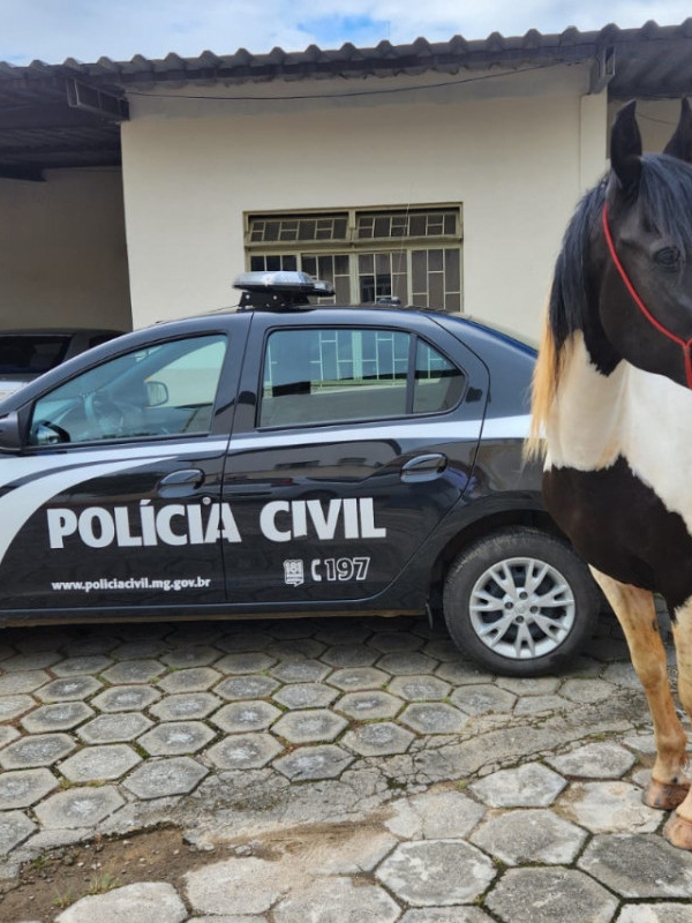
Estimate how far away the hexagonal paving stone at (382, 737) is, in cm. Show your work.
Opposite edges: (342, 742), (413, 733)
Physical size: about 27.9 cm
Size in pixels = sqrt((413 - 342)^2 + (742 - 733)^2) = 72 px
Focal length: about 840 px
Distance = focal length * physical size / size in pixels = 840 * 27.9 / 72 = 325.5 cm
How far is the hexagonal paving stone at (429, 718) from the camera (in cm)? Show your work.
Opposite edges: (398, 718), (467, 718)
Physical size: about 28.0 cm
Size in pixels = 467 - 398 = 69 px
Distance = focal length * physical size / size in pixels = 840 * 28.0 / 69 = 340.9 cm
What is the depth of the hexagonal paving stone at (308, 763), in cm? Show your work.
Opposite edges: (274, 767), (353, 757)
Physical size: about 29.6 cm
Size in pixels = sqrt((353 - 274)^2 + (767 - 757)^2) = 80 px
Distance = focal length * physical size / size in pixels = 840 * 29.6 / 80 = 310.8 cm
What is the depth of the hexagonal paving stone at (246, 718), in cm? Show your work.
Opposite edges: (210, 719), (280, 714)
Physical size: about 29.0 cm
Size in pixels = sqrt((280 - 210)^2 + (719 - 714)^2) = 70 px
Distance = focal length * physical size / size in pixels = 840 * 29.0 / 70 = 348.0 cm
